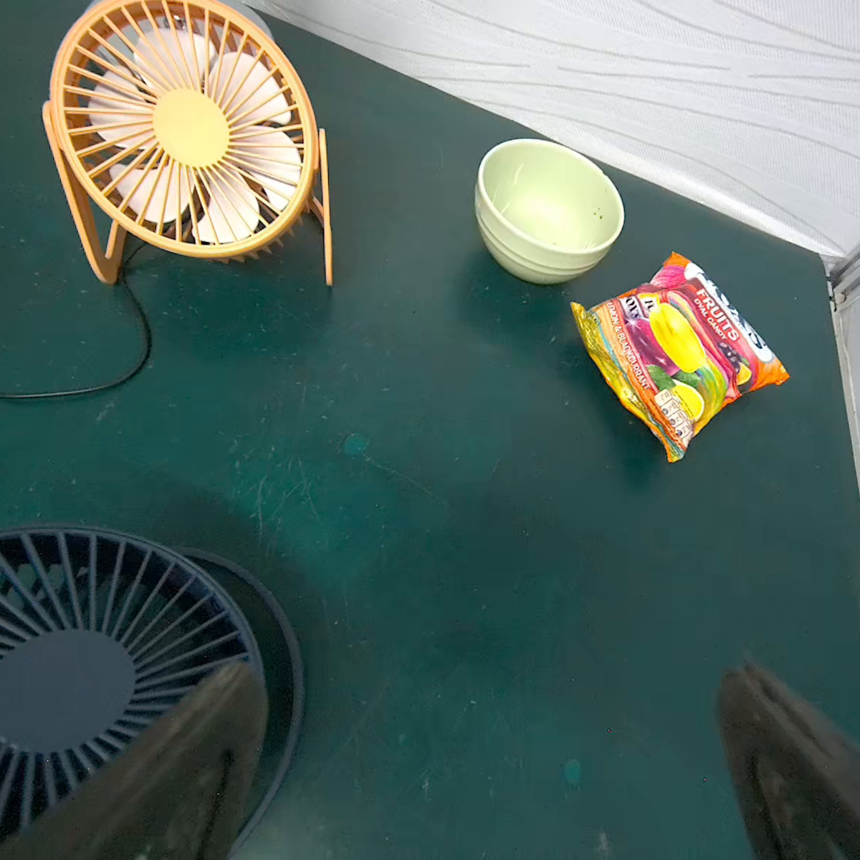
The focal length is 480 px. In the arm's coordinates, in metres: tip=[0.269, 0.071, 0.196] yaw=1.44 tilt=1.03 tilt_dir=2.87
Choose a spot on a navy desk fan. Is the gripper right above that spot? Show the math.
Navy desk fan: pixel (1, 684)
Where the gripper would land: (397, 721)
Offset right in the picture ≈ -0.129 m
Offset up in the picture ≈ 0.004 m
Picture right, in the arm's axes = (cos(yaw), sin(yaw)) = (cos(1.44), sin(1.44)) = (0.130, 0.991)
Picture up, in the arm's axes = (-sin(yaw), cos(yaw)) = (-0.991, 0.130)
Move = offset right · picture right + offset up · picture up = -0.129 · (0.130, 0.991) + 0.004 · (-0.991, 0.130) = (-0.021, -0.127) m
New position = tip + move = (0.269, 0.071) + (-0.021, -0.127) = (0.248, -0.056) m
Distance to move = √((-0.021)² + (-0.127)²) = 0.129 m
Lined up (within 0.02 m)? 0.129 ≥ 0.02, so no
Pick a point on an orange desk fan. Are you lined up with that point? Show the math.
Orange desk fan: pixel (185, 130)
Where the gripper would land: (397, 721)
Offset right in the picture ≈ -0.159 m
Offset up in the picture ≈ 0.270 m
Picture right, in the arm's axes = (cos(yaw), sin(yaw)) = (cos(1.44), sin(1.44)) = (0.130, 0.991)
Picture up, in the arm's axes = (-sin(yaw), cos(yaw)) = (-0.991, 0.130)
Move = offset right · picture right + offset up · picture up = -0.159 · (0.130, 0.991) + 0.270 · (-0.991, 0.130) = (-0.288, -0.122) m
New position = tip + move = (0.269, 0.071) + (-0.288, -0.122) = (-0.019, -0.051) m
Distance to move = √((-0.288)² + (-0.122)²) = 0.313 m
Lined up (within 0.02 m)? 0.313 ≥ 0.02, so no
